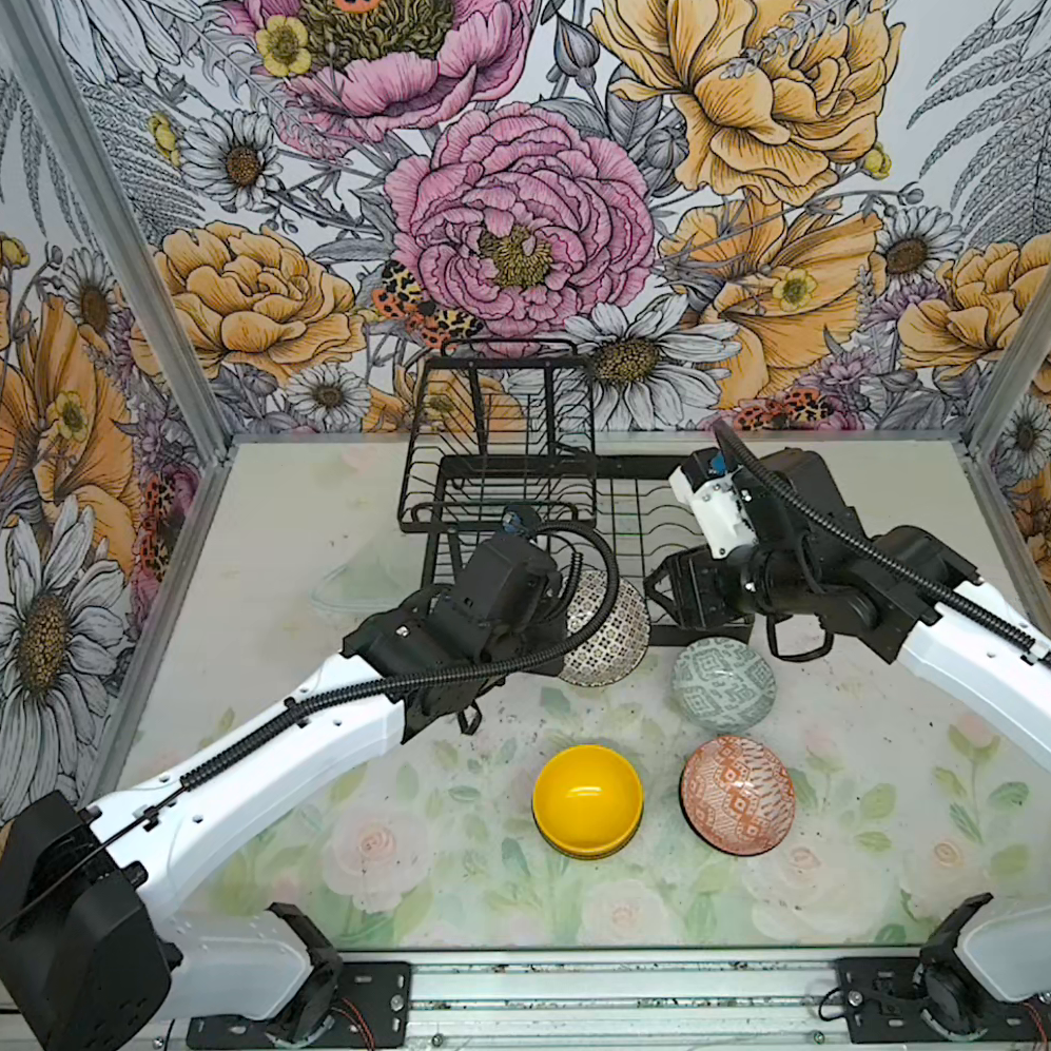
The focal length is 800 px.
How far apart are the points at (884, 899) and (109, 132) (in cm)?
119.1
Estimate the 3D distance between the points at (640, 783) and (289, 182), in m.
0.817
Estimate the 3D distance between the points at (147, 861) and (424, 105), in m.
0.803
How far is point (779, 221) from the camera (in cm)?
100.8
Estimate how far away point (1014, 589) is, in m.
1.077
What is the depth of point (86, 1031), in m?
0.416
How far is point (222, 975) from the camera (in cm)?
55.2
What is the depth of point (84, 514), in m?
0.939
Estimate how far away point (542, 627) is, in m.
0.713
